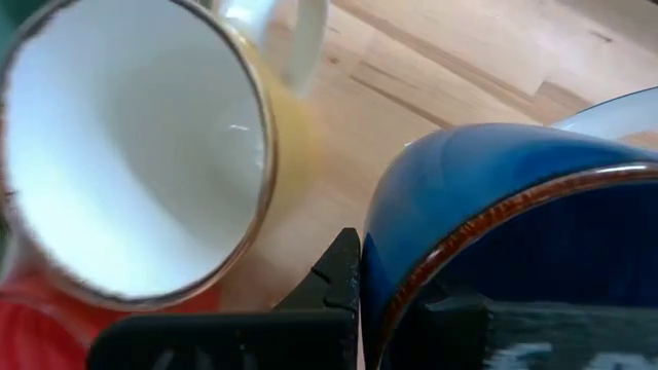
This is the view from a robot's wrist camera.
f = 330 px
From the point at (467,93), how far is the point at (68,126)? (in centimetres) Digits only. 22.6
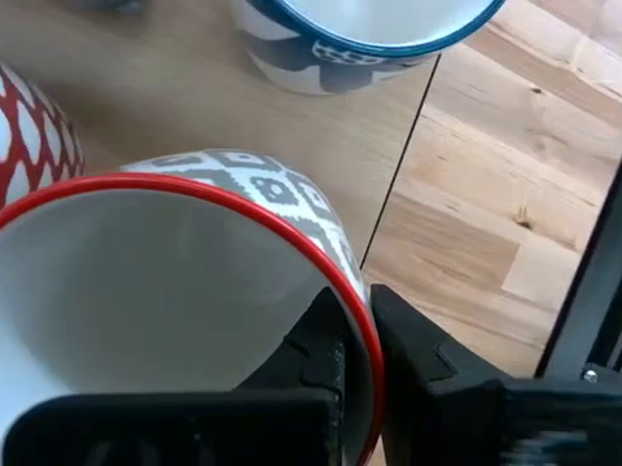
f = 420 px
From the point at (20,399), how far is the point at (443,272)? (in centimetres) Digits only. 24.2
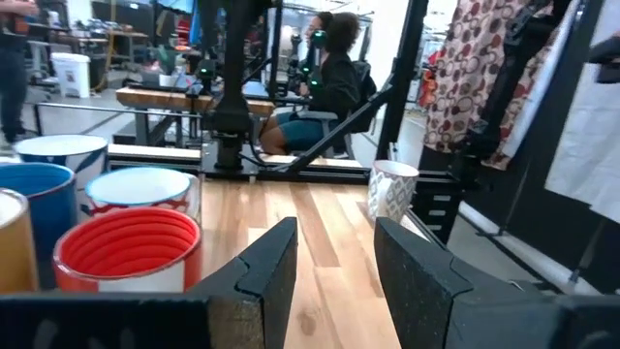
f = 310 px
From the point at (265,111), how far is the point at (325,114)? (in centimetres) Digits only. 47.6
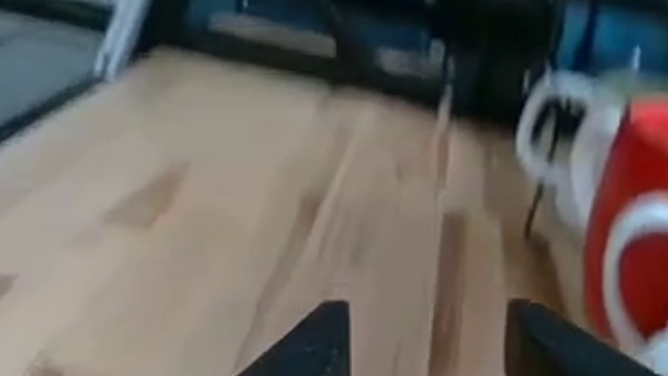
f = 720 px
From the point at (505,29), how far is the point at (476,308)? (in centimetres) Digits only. 36.2
